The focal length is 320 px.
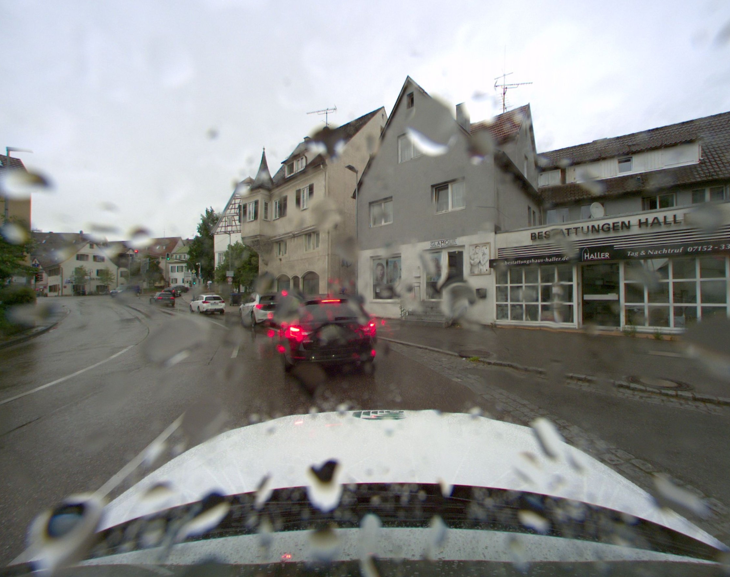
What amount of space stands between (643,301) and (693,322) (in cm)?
117

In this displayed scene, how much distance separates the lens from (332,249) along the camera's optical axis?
19.6 m

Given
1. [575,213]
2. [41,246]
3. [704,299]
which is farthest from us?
[575,213]

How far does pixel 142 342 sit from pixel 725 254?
666 inches

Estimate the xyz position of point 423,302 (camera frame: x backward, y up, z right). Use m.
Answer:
(-13.92, -0.59, 2.61)

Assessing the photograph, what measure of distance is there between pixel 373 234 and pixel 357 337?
460 inches

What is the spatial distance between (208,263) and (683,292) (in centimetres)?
7521

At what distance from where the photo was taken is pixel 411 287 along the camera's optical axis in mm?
15064

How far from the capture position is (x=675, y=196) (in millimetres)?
16430

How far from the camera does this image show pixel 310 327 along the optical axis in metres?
5.54

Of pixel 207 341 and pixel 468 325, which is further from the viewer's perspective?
pixel 468 325

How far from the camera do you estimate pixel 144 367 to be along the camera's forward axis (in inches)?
268

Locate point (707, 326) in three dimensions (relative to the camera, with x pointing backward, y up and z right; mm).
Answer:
(-8476, -1030, 9499)

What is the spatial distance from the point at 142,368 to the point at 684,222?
47.5ft

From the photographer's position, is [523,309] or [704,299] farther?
[523,309]

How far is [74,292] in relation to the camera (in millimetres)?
64390

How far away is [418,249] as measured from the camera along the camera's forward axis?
48.6 ft

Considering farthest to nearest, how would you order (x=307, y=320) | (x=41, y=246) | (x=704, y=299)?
(x=41, y=246), (x=704, y=299), (x=307, y=320)

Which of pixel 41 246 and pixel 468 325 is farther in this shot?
pixel 41 246

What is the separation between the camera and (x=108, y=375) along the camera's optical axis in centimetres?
633

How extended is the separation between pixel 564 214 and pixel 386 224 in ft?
36.0

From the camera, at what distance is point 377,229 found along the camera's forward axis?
54.6 feet

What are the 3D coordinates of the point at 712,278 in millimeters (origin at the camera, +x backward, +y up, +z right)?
(-8032, 255, 9135)
